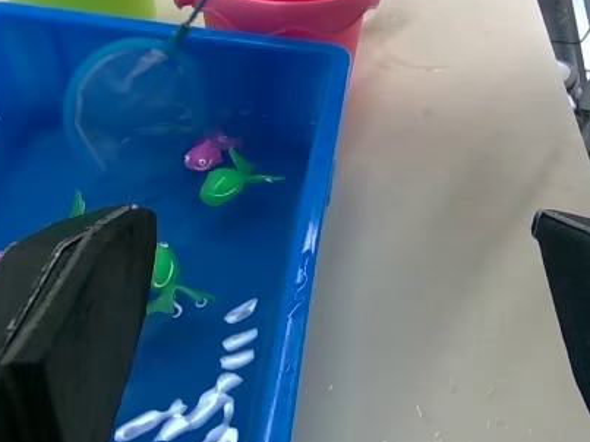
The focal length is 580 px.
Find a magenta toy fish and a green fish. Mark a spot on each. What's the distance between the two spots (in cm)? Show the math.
Magenta toy fish: at (204, 157), depth ≈ 28.3 cm
Green fish: at (223, 186), depth ≈ 27.4 cm
Offset across the image ≈ 1.8 cm
Depth offset = 28.3 − 27.4 = 0.9 cm
Total distance = √(offset across the image² + depth offset²) = √(1.8² + 0.9²) = 2.0 cm
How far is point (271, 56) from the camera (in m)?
0.273
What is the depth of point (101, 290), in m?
0.074
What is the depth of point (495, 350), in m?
0.245
